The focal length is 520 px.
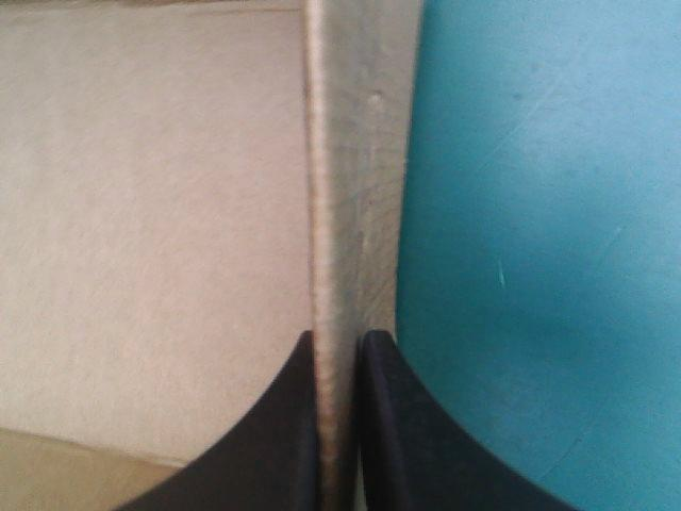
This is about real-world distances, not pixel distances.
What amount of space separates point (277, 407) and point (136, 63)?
15.1 cm

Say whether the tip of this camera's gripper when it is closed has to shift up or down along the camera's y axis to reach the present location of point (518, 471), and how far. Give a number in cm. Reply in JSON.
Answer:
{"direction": "down", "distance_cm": 4.6}

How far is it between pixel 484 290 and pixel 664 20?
3.63 inches

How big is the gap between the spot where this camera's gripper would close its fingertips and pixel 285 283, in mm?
69

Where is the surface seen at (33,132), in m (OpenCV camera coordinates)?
(-0.118, -0.038, 0.205)

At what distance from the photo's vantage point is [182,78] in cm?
18.6

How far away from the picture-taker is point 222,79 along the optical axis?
183 mm

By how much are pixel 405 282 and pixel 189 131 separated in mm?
93

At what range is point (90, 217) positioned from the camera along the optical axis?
0.669 ft

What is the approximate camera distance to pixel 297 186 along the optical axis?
181mm

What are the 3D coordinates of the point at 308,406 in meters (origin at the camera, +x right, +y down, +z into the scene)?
(-0.005, 0.029, 0.086)

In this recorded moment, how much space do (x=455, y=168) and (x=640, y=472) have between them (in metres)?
0.107

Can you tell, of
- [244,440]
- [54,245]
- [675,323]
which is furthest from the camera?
[54,245]

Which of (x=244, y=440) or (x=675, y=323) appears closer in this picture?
(x=244, y=440)

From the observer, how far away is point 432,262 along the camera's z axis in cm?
17.8

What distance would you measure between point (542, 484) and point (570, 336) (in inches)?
1.95

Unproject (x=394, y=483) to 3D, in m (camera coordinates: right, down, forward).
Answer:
(0.007, 0.031, 0.065)

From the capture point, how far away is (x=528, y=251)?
0.167m

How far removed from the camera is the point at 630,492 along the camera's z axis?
16.0cm

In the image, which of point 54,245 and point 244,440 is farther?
point 54,245

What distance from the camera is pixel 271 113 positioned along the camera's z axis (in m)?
0.180

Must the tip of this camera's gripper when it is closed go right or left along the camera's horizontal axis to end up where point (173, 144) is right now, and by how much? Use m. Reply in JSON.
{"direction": "left", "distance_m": 0.061}

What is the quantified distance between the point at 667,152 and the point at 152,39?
0.555 feet

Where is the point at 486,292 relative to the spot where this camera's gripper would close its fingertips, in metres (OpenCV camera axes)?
(0.047, -0.012, 0.050)

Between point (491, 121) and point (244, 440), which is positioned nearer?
point (244, 440)

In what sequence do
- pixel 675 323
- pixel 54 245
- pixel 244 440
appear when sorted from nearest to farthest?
pixel 244 440 → pixel 675 323 → pixel 54 245

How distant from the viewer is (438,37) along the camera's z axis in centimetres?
17.1
